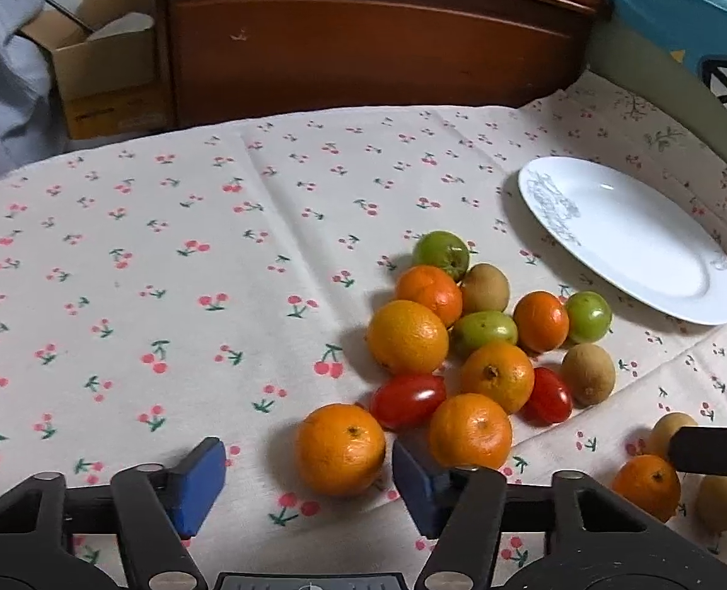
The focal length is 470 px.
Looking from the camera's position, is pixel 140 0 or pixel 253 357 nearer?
pixel 253 357

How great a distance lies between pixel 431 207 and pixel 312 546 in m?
0.228

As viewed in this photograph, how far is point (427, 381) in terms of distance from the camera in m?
0.186

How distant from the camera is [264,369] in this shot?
7.76 inches

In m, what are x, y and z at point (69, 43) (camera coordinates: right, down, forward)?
(-0.388, -0.361, 0.487)

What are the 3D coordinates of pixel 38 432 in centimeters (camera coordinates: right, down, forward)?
(-13.3, 5.5, 15.4)

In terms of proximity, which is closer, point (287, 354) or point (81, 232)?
point (287, 354)

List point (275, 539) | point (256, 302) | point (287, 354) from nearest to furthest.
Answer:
point (275, 539)
point (287, 354)
point (256, 302)

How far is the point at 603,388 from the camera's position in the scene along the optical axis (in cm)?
19.6

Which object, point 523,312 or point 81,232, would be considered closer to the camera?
point 523,312

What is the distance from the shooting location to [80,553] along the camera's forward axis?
12.3cm

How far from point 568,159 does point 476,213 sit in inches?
5.83

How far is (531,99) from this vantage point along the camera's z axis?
1.624 feet

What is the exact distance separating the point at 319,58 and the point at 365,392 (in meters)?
0.347

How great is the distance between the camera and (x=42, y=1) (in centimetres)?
44.9

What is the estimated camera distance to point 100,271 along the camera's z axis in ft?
0.748

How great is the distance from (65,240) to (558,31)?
0.519m

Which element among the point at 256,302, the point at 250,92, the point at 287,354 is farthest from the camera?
the point at 250,92

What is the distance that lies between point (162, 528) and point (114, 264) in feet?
0.661

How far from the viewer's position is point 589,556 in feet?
0.201

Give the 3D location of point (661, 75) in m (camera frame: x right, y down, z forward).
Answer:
(0.312, -0.230, 0.375)

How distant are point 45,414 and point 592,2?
59.6 cm

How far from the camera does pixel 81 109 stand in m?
0.477
